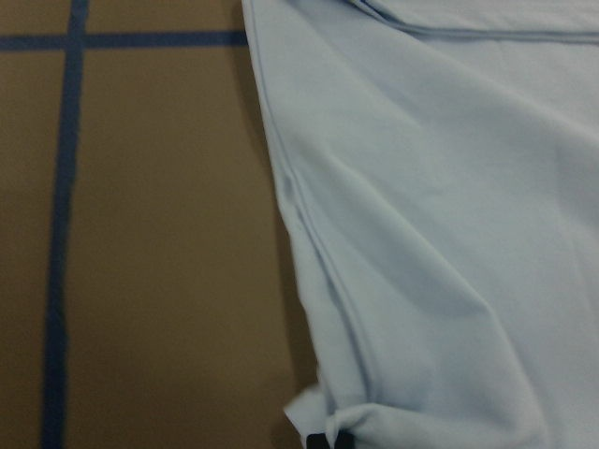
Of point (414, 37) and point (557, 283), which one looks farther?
point (414, 37)

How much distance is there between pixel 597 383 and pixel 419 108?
0.150 meters

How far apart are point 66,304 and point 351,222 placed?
0.131 meters

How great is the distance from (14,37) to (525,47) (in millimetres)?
278

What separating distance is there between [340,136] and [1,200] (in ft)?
0.534

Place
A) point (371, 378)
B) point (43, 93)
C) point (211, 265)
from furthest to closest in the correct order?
point (43, 93)
point (211, 265)
point (371, 378)

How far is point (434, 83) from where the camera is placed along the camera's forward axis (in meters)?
0.230

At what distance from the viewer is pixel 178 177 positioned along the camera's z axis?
0.691 feet

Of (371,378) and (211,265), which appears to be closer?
(371,378)

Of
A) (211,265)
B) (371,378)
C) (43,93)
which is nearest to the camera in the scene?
(371,378)

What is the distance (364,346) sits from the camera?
0.181 meters

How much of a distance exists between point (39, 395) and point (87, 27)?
186mm

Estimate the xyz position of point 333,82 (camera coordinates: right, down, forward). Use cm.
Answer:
(1.7, -7.5, 22.6)

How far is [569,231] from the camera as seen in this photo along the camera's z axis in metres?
0.210

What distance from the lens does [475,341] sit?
18.4 centimetres

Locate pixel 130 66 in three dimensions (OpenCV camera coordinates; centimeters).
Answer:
(-8.9, -8.4, 22.9)

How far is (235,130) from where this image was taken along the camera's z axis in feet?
0.720

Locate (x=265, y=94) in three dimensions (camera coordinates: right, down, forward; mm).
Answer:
(-18, -68, 221)

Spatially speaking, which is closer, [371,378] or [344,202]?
[371,378]

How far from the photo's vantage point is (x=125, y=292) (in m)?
0.193

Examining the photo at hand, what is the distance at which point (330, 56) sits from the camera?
0.230 metres

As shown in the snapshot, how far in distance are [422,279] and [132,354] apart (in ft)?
0.423

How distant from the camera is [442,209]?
0.208m
